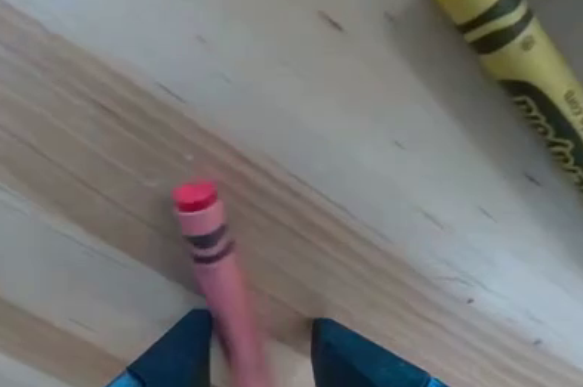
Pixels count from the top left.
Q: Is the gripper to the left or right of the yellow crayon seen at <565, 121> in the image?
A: left
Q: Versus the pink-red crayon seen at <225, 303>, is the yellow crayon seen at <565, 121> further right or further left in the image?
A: right
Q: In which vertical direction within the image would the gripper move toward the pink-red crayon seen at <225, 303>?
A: up
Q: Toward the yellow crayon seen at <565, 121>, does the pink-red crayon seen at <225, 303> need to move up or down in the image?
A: up
